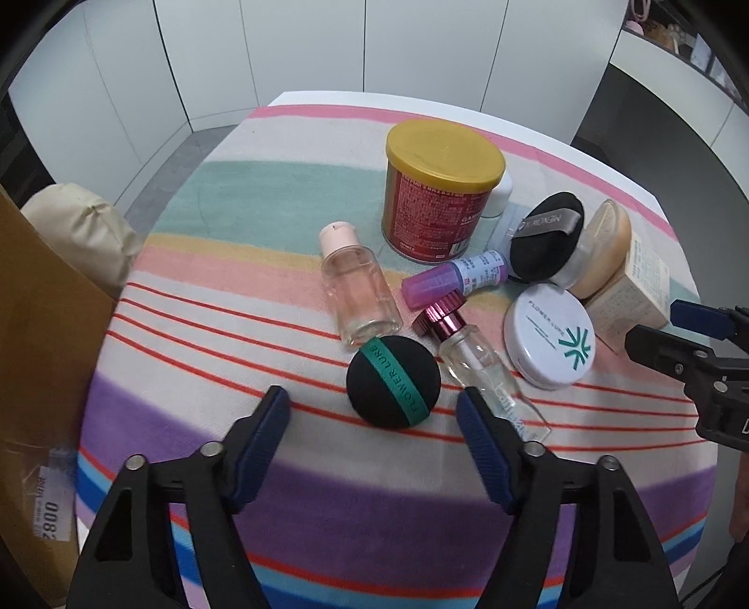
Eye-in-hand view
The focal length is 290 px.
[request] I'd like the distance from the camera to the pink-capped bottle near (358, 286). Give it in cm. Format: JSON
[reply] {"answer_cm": 12.6}
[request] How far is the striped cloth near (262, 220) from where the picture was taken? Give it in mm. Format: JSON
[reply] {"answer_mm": 166}
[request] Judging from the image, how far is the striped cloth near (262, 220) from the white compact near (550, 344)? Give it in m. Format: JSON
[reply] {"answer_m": 0.179}
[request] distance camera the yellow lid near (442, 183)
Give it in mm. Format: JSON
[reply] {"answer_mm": 104}
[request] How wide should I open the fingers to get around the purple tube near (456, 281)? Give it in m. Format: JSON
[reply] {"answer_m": 0.016}
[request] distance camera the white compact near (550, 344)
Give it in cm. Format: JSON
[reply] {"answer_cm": 12.0}
